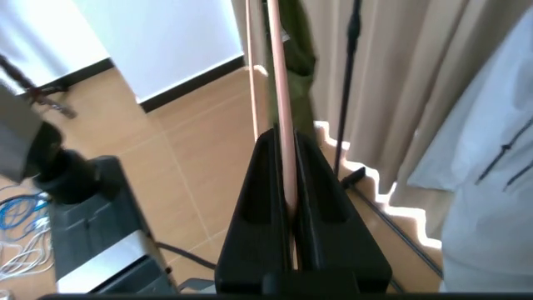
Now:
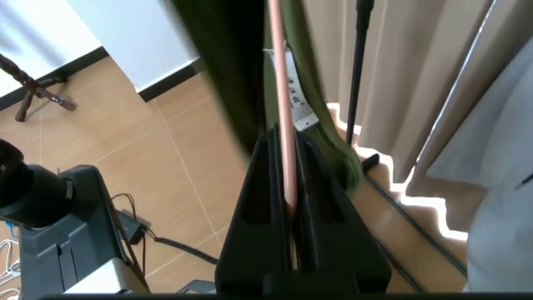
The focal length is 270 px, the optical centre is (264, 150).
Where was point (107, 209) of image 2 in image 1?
[129, 192]
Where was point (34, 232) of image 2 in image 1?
[65, 207]
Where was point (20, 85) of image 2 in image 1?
[22, 91]
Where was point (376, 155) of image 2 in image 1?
[363, 168]
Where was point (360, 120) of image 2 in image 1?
[348, 136]
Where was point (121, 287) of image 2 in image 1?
[142, 254]
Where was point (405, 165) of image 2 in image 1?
[388, 177]
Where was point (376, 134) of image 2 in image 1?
[363, 148]
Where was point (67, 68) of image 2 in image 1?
[69, 78]
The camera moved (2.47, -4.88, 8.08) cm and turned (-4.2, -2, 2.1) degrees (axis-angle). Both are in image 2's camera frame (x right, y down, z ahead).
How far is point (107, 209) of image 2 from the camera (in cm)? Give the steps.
Same point in image 1: (129, 192)
Lens distortion: small
Without the rotation = (129, 192) rotated by (4.2, 2, -2.1) degrees = (143, 176)
Parallax in x = 143 − 107 = 36 px
Pixels from centre = 143 − 264 = -121 px
Depth = (focal length × move right − pixels from centre × move ahead) / parallax = (270 × 2.47 − (-121) × 8.08) / 36 = (666.9 − (-977.68)) / 36 = 1644.58 / 36 = 45.7 cm
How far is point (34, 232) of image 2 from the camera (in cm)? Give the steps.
Same point in image 1: (65, 207)
Lens distortion: small
Without the rotation = (65, 207) rotated by (4.2, 2, -2.1) degrees = (83, 192)
Parallax in x = 83 − 34 = 49 px
Pixels from centre = 83 − 264 = -181 px
Depth = (focal length × move right − pixels from centre × move ahead) / parallax = (270 × 2.47 − (-181) × 8.08) / 49 = (666.9 − (-1462.48)) / 49 = 2129.38 / 49 = 43.5 cm
